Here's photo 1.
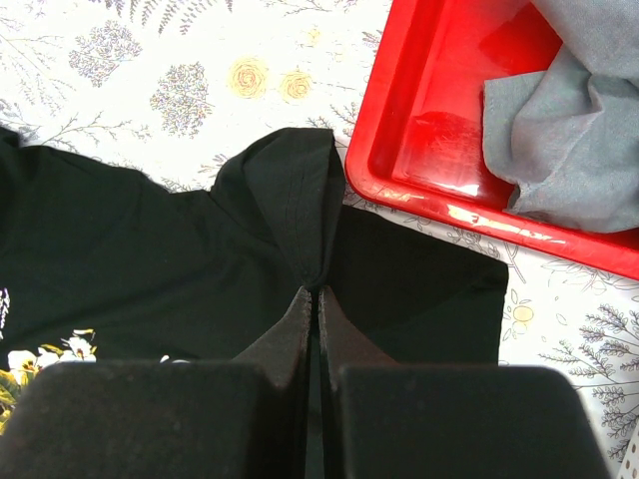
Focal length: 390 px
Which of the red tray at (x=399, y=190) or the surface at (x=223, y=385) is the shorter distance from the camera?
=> Closer: the surface at (x=223, y=385)
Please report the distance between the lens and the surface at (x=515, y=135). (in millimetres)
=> I'd say 238 millimetres.
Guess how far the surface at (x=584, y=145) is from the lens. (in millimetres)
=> Maybe 203 millimetres.
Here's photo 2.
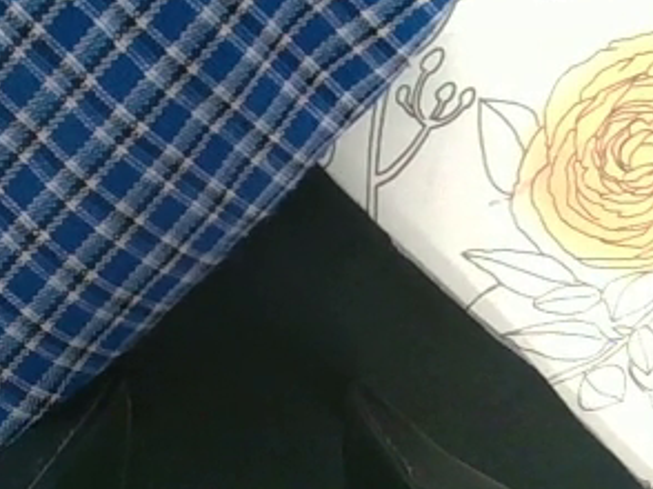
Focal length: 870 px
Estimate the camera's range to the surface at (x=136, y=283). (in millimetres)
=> The surface at (x=136, y=283) sits about 106 millimetres away.
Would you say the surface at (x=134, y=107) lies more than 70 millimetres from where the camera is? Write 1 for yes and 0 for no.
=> 1
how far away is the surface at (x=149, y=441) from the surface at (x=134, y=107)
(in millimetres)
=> Estimated: 70 millimetres.
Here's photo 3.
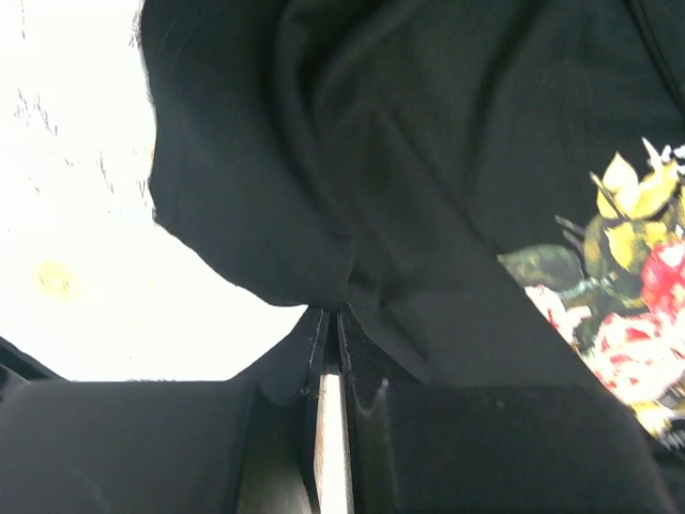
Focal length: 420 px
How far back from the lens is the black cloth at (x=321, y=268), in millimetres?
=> Estimated at 190 millimetres.
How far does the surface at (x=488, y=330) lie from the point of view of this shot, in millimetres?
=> 224 millimetres.
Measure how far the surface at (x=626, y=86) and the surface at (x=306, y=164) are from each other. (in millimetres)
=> My estimate is 131 millimetres.
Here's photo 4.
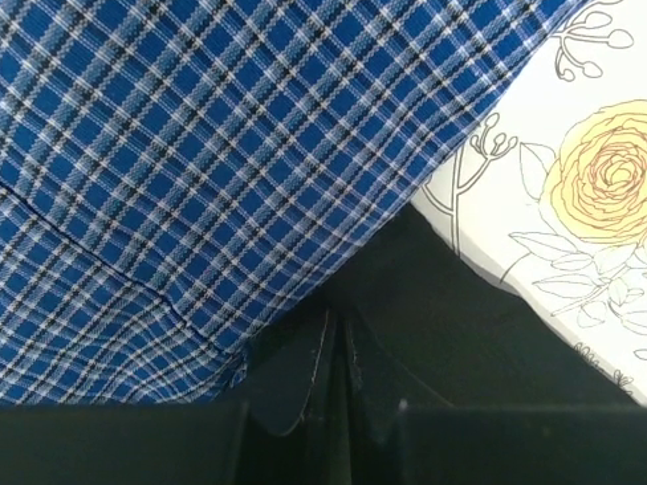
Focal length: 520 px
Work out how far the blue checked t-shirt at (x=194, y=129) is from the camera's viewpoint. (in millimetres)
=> Close to 94 millimetres.
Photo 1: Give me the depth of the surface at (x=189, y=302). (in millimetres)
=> I'd say 326 millimetres.
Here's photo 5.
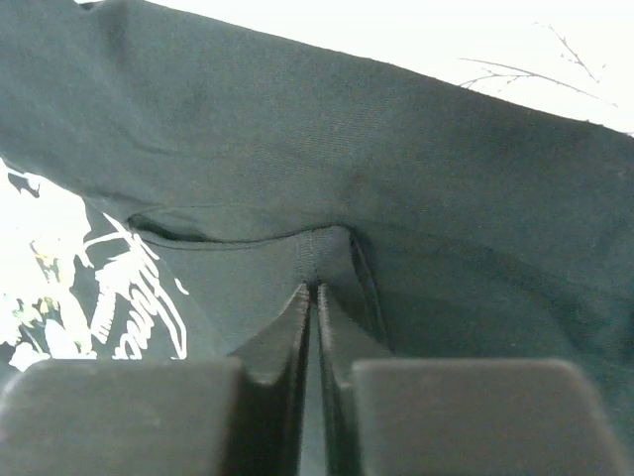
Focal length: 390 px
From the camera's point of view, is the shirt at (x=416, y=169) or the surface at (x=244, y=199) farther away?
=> The more distant is the surface at (x=244, y=199).
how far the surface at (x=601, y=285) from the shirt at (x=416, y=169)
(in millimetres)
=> Approximately 63 millimetres.
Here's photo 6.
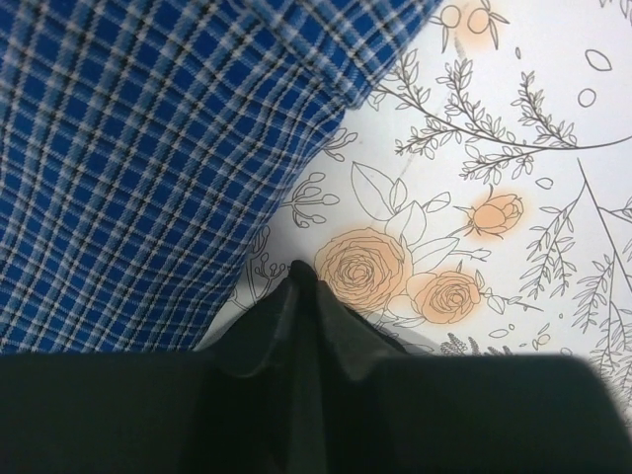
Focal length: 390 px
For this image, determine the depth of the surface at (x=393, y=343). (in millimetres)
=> Estimated at 167 millimetres.
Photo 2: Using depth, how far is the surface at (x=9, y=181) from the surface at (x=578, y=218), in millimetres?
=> Just about 90 millimetres.
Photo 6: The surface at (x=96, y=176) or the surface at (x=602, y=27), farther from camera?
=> The more distant is the surface at (x=602, y=27).
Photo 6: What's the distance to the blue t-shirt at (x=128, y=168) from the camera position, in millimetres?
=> Looks like 86 millimetres.
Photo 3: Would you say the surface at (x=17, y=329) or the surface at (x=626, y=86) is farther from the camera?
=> The more distant is the surface at (x=17, y=329).
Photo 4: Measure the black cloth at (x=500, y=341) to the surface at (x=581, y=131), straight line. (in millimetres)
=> It's about 62 millimetres.
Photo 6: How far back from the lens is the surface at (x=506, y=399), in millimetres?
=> It's roughly 32 millimetres from the lens.
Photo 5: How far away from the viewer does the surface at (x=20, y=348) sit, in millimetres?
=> The surface at (x=20, y=348) sits about 296 millimetres away.
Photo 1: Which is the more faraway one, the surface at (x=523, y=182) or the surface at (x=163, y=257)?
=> The surface at (x=163, y=257) is farther.
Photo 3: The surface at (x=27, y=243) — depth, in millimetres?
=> Close to 201 millimetres.
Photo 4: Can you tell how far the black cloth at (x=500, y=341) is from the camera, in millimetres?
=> That's 150 millimetres.
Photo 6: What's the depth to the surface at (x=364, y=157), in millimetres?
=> Maybe 131 millimetres.
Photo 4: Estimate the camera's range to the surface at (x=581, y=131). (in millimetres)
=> About 126 millimetres.
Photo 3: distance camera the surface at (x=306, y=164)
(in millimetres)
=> Its depth is about 174 millimetres.
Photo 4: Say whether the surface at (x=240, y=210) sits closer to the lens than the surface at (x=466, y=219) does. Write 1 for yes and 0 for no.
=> 1
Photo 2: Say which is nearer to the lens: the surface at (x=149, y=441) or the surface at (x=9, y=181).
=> Looks like the surface at (x=9, y=181).
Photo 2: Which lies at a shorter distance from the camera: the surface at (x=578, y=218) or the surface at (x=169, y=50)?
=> The surface at (x=169, y=50) is closer.
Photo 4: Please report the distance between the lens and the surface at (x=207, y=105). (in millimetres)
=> Somewhere near 92 millimetres.
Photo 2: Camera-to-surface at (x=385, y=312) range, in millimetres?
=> Maybe 145 millimetres.
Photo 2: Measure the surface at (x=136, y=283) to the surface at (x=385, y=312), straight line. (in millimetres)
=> Approximately 52 millimetres.
